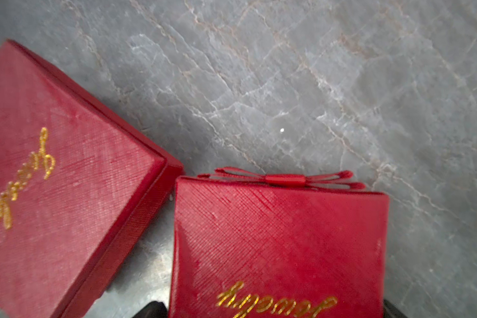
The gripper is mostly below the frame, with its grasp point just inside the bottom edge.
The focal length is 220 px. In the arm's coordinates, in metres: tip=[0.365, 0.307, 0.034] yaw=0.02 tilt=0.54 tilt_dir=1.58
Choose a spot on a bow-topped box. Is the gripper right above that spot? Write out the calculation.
Bow-topped box: pixel (276, 309)
Where the gripper would land: (268, 310)
Offset right in the image ~ 0.003 m
Offset up in the image ~ 0.007 m
Image right, in the arm's axes = (cos(yaw), sin(yaw)) = (cos(0.02), sin(0.02)) = (1.000, 0.020)
Image up, in the arm's axes = (-sin(yaw), cos(yaw)) = (-0.020, 1.000)
Move = offset right * image right + offset up * image up = 0.003 * (1.000, 0.020) + 0.007 * (-0.020, 1.000) = (0.003, 0.007) m
New position = tip + move = (0.365, 0.307) + (0.003, 0.007) = (0.368, 0.314) m
Length of the move = sqrt(0.003**2 + 0.007**2) = 0.008 m
Lined up (within 0.02 m)? 0.008 < 0.02, so yes
